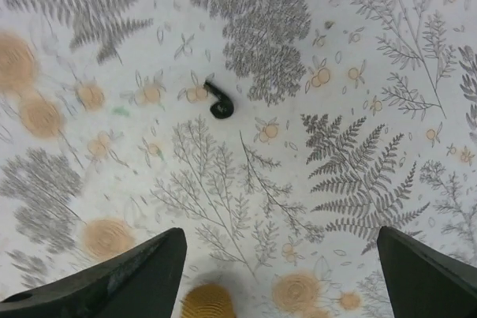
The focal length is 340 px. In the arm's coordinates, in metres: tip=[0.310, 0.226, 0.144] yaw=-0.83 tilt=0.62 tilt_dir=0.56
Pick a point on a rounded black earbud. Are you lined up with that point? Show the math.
Rounded black earbud: pixel (222, 106)
Spot straight below the gripper: (262, 171)
Offset right in the image ≈ -0.029 m
Offset up in the image ≈ 0.053 m
Image right, in the arm's axes = (cos(yaw), sin(yaw)) = (cos(-0.83), sin(-0.83)) = (0.675, -0.738)
Image up, in the arm's axes = (-sin(yaw), cos(yaw)) = (0.738, 0.675)
Move = offset right × image right + offset up × image up = -0.029 × (0.675, -0.738) + 0.053 × (0.738, 0.675) = (0.020, 0.057) m
Goal = tip + move = (0.310, 0.226) + (0.020, 0.057) = (0.330, 0.283) m
Distance to move = √(0.020² + 0.057²) = 0.060 m
Lined up (within 0.02 m)? 0.060 ≥ 0.02, so no
